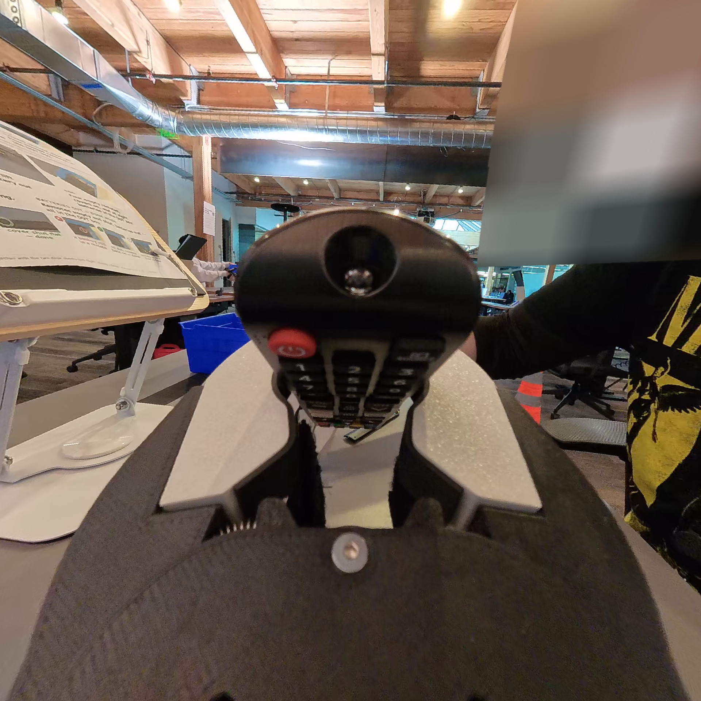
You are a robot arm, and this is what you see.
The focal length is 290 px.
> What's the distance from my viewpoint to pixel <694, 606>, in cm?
21.0 cm.
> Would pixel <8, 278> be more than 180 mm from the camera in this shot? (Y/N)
Y.
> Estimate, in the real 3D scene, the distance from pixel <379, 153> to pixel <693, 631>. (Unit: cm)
478.5 cm.
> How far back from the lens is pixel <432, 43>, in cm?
303.8 cm.
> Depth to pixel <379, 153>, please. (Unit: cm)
401.8 cm.
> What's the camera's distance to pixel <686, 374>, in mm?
289 mm.
